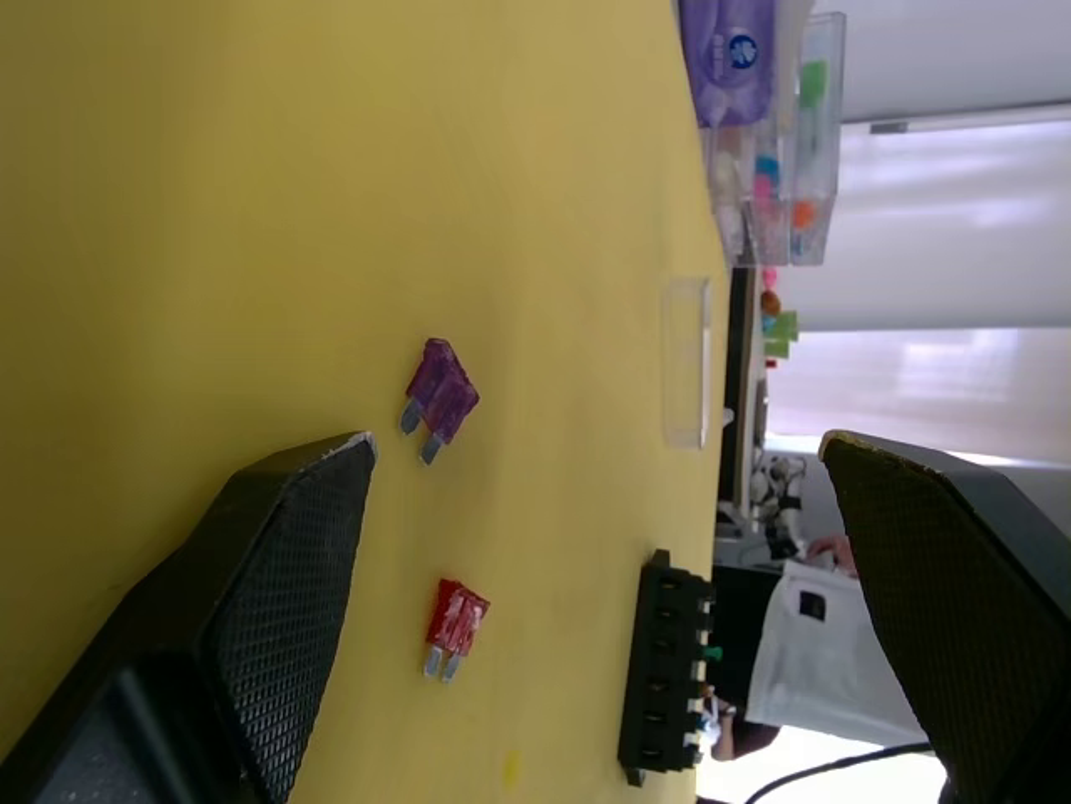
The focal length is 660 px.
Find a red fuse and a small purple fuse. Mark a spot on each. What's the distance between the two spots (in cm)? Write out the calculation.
Red fuse: at (459, 607), depth ≈ 13.2 cm
Small purple fuse: at (440, 392), depth ≈ 12.4 cm
Offset in the image plane ≈ 4.3 cm
Depth offset = 13.2 − 12.4 = 0.8 cm
Straight-line distance = √(offset in the image plane² + depth offset²) = √(4.3² + 0.8²) = 4.4 cm
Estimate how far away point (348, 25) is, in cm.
9.8
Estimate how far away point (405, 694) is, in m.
0.118
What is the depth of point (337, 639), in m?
0.084
